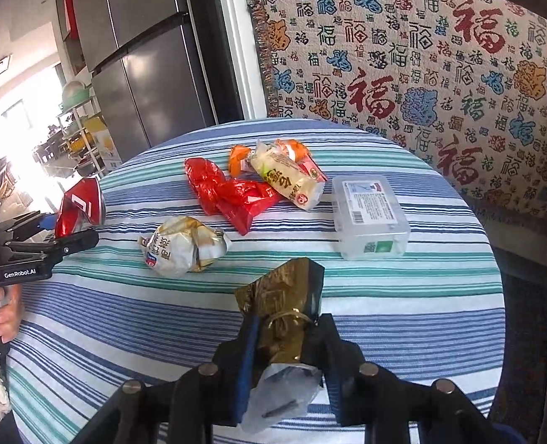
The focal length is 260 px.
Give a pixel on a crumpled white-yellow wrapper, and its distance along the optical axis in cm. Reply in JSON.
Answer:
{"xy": [183, 247], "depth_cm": 21.4}

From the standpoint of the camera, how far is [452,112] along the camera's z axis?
17.86 inches

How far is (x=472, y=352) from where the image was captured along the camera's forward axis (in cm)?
13.1

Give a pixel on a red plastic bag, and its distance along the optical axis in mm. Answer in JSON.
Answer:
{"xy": [229, 193], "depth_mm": 248}

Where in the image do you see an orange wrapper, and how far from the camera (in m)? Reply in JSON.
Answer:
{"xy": [240, 158], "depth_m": 0.337}

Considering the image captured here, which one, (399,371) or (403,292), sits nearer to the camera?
(399,371)

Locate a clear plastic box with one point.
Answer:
(369, 218)

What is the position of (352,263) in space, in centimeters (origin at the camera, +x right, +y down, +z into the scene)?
(6.8, 3.5, 21.2)

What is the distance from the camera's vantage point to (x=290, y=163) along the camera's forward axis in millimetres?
265

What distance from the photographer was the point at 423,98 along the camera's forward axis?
47.7 cm

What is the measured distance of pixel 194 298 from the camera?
8.21 inches

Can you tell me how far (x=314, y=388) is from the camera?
9.0 centimetres

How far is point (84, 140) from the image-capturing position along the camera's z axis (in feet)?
4.98

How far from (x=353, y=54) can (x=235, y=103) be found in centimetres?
35.5

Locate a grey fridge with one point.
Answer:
(141, 47)

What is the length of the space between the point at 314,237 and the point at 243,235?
0.232 feet

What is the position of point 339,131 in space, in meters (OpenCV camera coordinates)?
(0.114, -0.163, 0.427)

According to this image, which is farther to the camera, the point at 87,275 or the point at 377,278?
the point at 87,275

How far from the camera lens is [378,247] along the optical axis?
201 millimetres

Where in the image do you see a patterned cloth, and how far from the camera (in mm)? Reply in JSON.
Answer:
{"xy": [438, 68], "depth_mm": 406}

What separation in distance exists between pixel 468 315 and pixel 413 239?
93 mm

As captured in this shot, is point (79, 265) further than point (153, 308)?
Yes

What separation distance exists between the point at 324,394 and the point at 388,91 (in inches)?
24.32
